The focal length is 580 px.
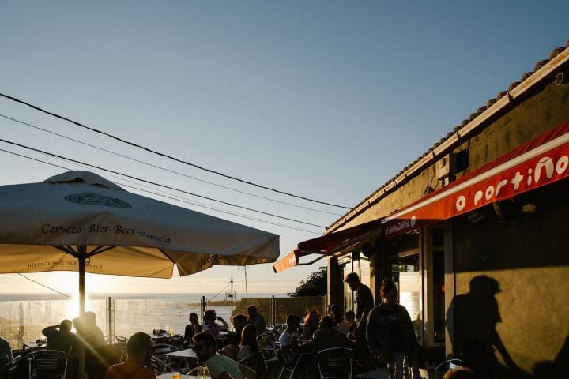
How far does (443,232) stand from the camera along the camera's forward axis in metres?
9.30

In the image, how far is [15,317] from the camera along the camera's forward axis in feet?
97.8

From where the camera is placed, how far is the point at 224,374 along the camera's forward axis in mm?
4461

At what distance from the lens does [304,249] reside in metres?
9.80

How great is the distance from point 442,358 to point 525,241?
3.96 metres

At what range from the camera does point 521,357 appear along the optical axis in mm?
6266

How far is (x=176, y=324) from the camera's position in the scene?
37469mm

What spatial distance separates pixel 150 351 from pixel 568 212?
157 inches

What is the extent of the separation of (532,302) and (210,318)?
6.19 metres

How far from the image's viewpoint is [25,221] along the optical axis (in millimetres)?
4449

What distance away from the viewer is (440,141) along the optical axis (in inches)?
357

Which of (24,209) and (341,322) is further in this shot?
(341,322)

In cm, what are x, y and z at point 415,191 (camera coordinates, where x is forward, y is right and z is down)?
(1064, 241, 4)

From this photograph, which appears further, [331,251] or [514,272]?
[331,251]

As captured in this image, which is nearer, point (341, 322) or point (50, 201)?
point (50, 201)

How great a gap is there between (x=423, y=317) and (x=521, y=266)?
12.3ft

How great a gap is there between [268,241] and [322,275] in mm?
29536

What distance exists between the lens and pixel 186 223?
512 cm

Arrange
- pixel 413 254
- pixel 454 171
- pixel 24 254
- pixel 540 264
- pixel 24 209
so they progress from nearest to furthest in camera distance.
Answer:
pixel 24 209, pixel 540 264, pixel 24 254, pixel 454 171, pixel 413 254

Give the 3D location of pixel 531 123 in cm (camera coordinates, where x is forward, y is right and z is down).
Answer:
(630, 269, -72)

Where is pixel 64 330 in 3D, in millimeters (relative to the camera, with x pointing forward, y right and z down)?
(8133, -3095, 1984)

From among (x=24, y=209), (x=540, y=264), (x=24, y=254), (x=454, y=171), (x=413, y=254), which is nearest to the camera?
(x=24, y=209)

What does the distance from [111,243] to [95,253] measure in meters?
2.17
